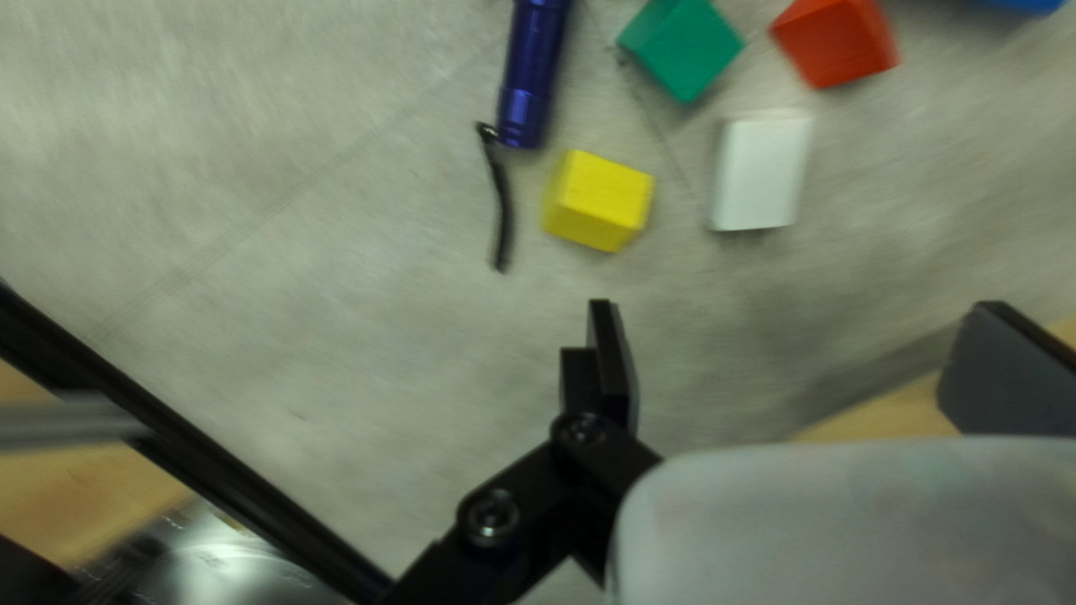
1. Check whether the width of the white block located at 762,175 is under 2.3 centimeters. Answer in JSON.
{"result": false}
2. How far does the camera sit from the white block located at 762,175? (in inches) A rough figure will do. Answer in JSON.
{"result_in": 11}
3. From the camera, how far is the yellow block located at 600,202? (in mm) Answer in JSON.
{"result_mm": 268}
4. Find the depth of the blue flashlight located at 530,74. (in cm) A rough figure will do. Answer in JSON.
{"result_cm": 25}
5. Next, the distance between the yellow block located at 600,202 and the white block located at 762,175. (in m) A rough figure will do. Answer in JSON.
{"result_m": 0.08}
